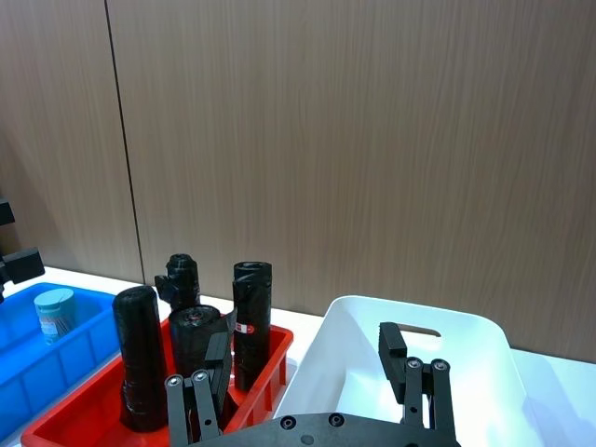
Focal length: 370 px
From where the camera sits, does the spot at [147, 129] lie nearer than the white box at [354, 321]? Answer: Nope
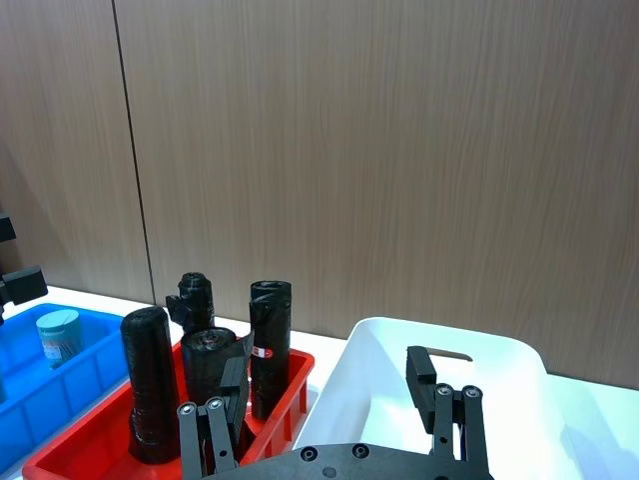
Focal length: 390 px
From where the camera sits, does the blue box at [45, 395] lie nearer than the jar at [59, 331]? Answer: Yep
